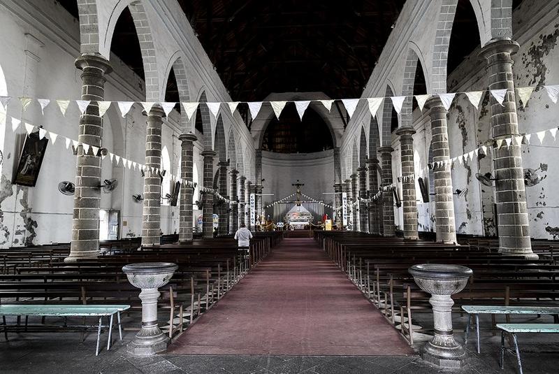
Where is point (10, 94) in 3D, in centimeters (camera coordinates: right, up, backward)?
(-848, 293, -1089)

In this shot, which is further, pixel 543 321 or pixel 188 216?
pixel 188 216

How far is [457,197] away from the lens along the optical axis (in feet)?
63.0

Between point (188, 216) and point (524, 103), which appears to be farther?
point (188, 216)

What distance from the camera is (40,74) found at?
12609 mm

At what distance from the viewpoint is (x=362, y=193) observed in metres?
23.6

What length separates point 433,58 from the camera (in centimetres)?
1148

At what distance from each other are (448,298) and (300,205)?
33.6 metres

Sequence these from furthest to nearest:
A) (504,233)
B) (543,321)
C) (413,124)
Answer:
(413,124)
(504,233)
(543,321)

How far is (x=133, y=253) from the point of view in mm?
9453

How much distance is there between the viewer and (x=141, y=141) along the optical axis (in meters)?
20.6

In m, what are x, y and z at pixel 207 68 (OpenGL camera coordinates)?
(-3.73, 6.13, -17.86)

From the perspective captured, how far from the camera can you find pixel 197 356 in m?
4.01

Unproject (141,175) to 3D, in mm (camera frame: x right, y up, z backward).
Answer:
(-8111, 657, -20328)

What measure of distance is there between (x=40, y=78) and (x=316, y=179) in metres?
29.9

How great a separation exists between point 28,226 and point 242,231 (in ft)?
24.4

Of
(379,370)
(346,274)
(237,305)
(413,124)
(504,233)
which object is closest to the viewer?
(379,370)

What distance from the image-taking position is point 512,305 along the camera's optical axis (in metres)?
5.10

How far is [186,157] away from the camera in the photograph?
15.4 meters

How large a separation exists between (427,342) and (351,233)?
17275mm

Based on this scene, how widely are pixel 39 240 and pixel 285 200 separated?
93.8 feet

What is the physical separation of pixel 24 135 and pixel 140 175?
350 inches

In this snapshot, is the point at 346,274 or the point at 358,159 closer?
the point at 346,274
